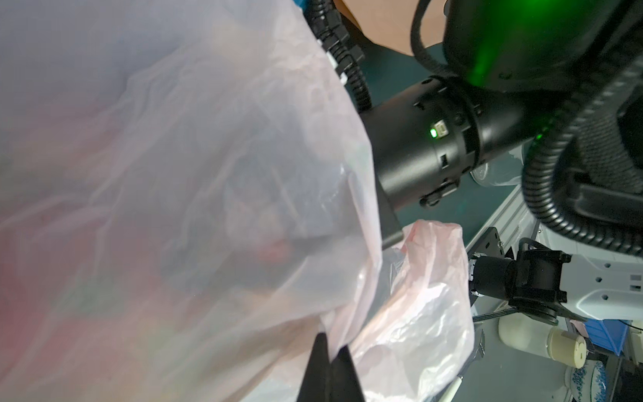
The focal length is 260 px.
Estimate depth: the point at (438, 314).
About 12.7 cm.
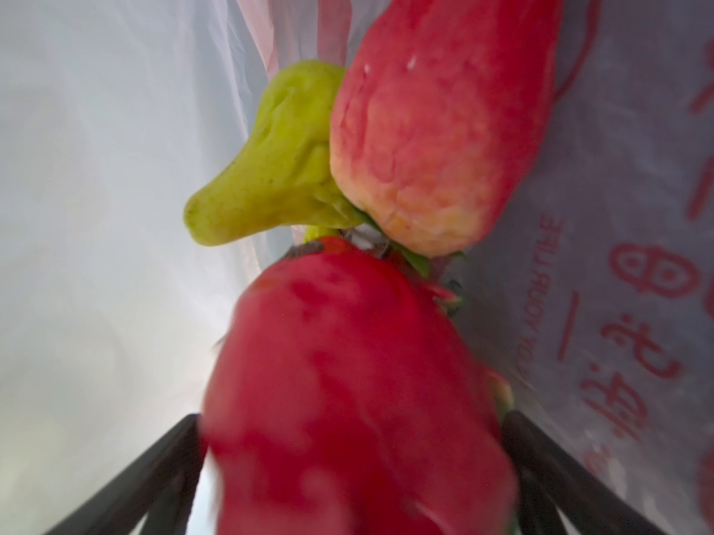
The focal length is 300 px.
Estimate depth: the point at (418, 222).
About 8.0 cm.
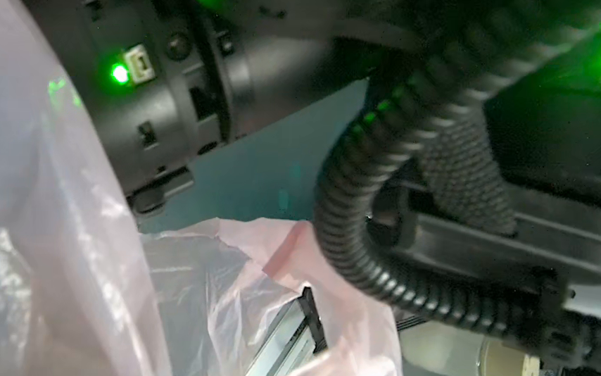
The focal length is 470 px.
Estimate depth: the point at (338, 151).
About 10.4 cm.
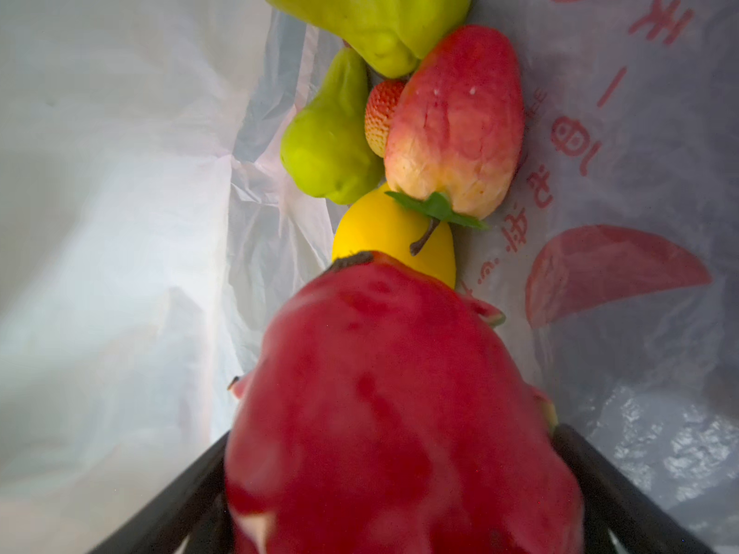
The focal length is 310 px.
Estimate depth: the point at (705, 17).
About 7.9 cm.
